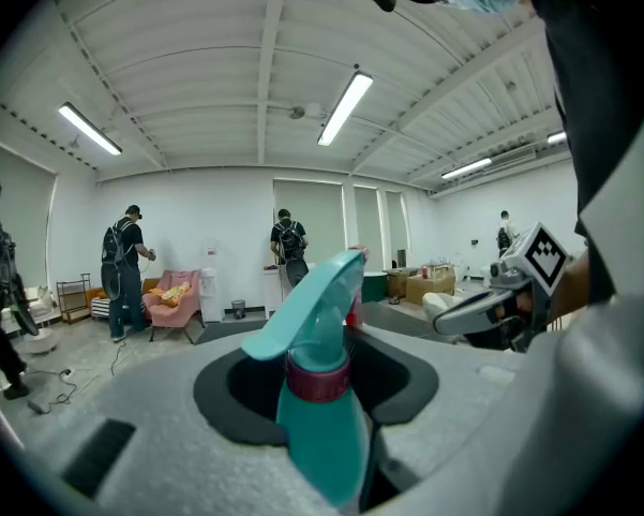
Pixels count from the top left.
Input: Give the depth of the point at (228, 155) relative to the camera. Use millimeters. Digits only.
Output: 2387
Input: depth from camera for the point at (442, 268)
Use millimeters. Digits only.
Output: 2564
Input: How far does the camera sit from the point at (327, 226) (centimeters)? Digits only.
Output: 339.5
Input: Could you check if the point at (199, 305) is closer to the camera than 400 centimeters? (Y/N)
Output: Y
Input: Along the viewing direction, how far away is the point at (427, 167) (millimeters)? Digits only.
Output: 3175
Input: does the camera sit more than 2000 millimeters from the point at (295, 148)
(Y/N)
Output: Y
